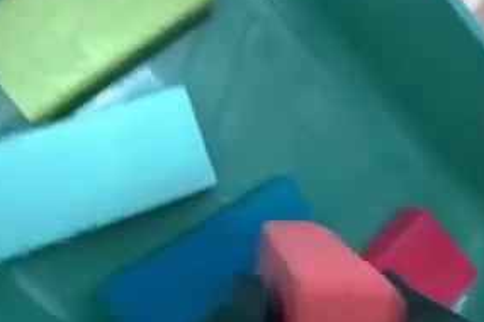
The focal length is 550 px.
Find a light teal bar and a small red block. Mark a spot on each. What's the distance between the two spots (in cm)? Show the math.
Light teal bar: pixel (84, 190), depth ≈ 14.4 cm
Small red block: pixel (420, 255), depth ≈ 16.9 cm
Difference across the image ≈ 9.7 cm
Depth difference = 16.9 − 14.4 = 2.5 cm
Distance = √(difference across the image² + depth difference²) = √(9.7² + 2.5²) = 10.0 cm
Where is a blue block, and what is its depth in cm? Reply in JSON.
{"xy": [179, 277], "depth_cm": 14.9}
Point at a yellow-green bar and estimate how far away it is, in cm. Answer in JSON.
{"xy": [85, 11], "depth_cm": 14.0}
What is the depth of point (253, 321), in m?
0.082
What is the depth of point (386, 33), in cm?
15.3
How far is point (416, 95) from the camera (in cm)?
16.5
